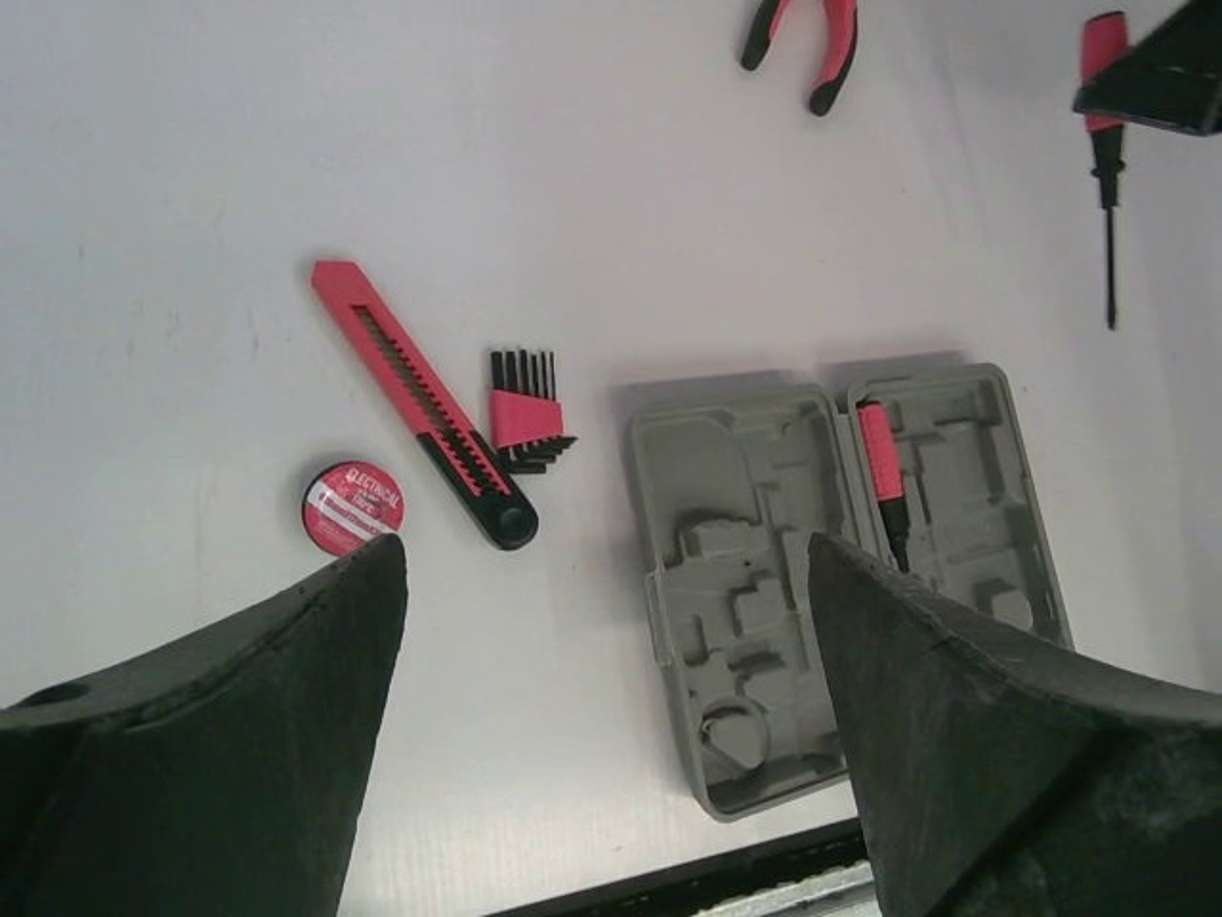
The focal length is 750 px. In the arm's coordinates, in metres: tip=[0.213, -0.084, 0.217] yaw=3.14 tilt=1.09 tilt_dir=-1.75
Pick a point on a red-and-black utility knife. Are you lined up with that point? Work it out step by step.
Red-and-black utility knife: at (388, 352)
Spot straight below the gripper: (463, 581)
Gap right in the image ≈ -0.039 m
Gap up in the image ≈ 0.103 m
Image right, in the arm's axes = (cos(yaw), sin(yaw)) = (cos(3.14), sin(3.14)) = (-1.000, 0.002)
Image up, in the arm's axes = (-sin(yaw), cos(yaw)) = (-0.002, -1.000)
Move = gap right × image right + gap up × image up = -0.039 × (-1.000, 0.002) + 0.103 × (-0.002, -1.000) = (0.039, -0.103) m
New position = tip + move = (0.213, -0.084) + (0.039, -0.103) = (0.252, -0.187) m
Length of the move = √(0.039² + (-0.103)²) = 0.110 m
Lined up (within 0.02 m)? 0.110 ≥ 0.02, so no
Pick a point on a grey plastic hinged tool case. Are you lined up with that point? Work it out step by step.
Grey plastic hinged tool case: at (749, 476)
Spot straight below the gripper: (463, 581)
Gap right in the image ≈ 0.149 m
Gap up in the image ≈ 0.055 m
Image right, in the arm's axes = (cos(yaw), sin(yaw)) = (cos(3.14), sin(3.14)) = (-1.000, 0.002)
Image up, in the arm's axes = (-sin(yaw), cos(yaw)) = (-0.002, -1.000)
Move = gap right × image right + gap up × image up = 0.149 × (-1.000, 0.002) + 0.055 × (-0.002, -1.000) = (-0.149, -0.055) m
New position = tip + move = (0.213, -0.084) + (-0.149, -0.055) = (0.064, -0.139) m
Length of the move = √((-0.149)² + (-0.055)²) = 0.159 m
Lined up (within 0.02 m)? 0.159 ≥ 0.02, so no
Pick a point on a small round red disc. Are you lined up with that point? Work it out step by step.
Small round red disc: at (354, 501)
Spot straight below the gripper: (463, 581)
Gap right in the image ≈ -0.050 m
Gap up in the image ≈ 0.034 m
Image right, in the arm's axes = (cos(yaw), sin(yaw)) = (cos(3.14), sin(3.14)) = (-1.000, 0.002)
Image up, in the arm's axes = (-sin(yaw), cos(yaw)) = (-0.002, -1.000)
Move = gap right × image right + gap up × image up = -0.050 × (-1.000, 0.002) + 0.034 × (-0.002, -1.000) = (0.050, -0.034) m
New position = tip + move = (0.213, -0.084) + (0.050, -0.034) = (0.263, -0.118) m
Length of the move = √(0.050² + (-0.034)²) = 0.060 m
Lined up (within 0.02 m)? 0.060 ≥ 0.02, so no
